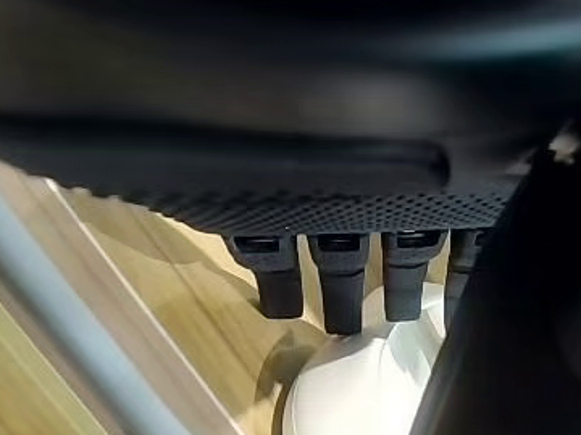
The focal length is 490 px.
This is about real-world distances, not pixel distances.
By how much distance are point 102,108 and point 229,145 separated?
1.4cm

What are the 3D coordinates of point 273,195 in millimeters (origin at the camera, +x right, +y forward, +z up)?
(-2, 75, 3)

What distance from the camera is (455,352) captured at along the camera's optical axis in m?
0.060

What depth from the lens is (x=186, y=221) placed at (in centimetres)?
8.7

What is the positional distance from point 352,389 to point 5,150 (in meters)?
0.122

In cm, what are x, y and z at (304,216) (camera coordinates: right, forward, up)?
(0.2, 8.5, 0.0)

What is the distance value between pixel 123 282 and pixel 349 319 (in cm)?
6.4

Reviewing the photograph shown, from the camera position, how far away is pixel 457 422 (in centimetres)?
5.7

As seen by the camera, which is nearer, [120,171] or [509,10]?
[509,10]

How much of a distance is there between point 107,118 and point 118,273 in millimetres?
84

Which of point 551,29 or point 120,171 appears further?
point 120,171

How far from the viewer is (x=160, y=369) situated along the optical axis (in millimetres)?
140

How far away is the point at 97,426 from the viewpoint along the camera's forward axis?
1.413 ft

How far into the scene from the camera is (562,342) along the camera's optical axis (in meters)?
0.048

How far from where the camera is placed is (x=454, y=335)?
2.41 inches

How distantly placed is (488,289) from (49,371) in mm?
447

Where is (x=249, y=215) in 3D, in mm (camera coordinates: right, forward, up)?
(-7, 86, 0)

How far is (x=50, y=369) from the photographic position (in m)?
0.428

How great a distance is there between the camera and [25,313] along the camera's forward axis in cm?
44.7
